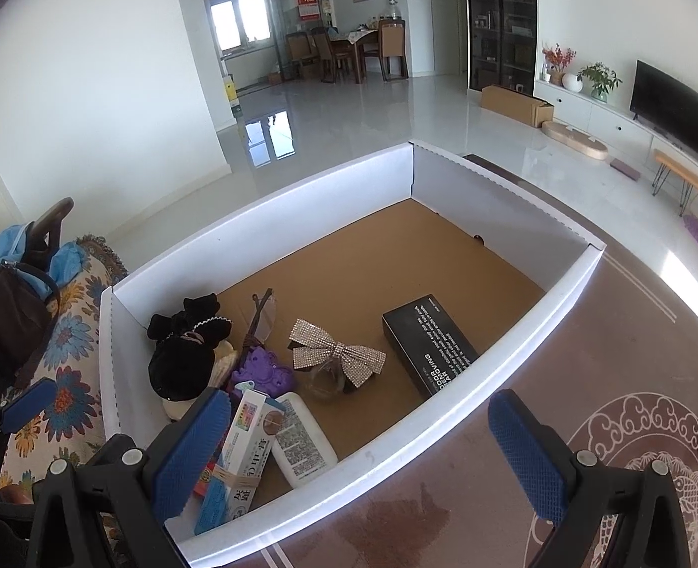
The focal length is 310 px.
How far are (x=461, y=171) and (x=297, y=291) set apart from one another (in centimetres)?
27.4

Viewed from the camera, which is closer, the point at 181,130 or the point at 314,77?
the point at 181,130

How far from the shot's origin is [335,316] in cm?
36.4

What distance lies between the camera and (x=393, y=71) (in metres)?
3.490

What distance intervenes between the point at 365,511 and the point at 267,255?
33.0 centimetres

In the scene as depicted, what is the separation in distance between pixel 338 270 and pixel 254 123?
10.200 feet

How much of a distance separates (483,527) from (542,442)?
212 mm

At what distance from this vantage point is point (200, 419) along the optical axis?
0.083m

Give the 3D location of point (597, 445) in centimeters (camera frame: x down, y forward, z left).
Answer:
(16.0, 20.1, -25.1)

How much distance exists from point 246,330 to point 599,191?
207.7 cm

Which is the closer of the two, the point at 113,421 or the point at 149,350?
the point at 113,421

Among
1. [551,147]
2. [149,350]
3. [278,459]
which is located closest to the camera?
[278,459]

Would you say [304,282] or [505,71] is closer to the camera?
[304,282]

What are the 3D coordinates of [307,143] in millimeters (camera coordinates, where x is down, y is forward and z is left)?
(-1070, 2159, 322)

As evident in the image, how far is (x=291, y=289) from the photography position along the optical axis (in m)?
0.396

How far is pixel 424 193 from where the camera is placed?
1.542 ft

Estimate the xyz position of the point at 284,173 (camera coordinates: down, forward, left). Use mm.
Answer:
(-710, 1860, 418)

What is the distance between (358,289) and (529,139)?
232.3cm

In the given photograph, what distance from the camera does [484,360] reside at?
184 mm

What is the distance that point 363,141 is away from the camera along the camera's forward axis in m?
2.052

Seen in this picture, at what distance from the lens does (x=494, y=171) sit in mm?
544

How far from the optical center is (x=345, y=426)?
0.267 m

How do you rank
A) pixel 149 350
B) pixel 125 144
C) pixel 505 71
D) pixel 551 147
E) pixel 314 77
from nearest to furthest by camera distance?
pixel 149 350 → pixel 125 144 → pixel 551 147 → pixel 505 71 → pixel 314 77
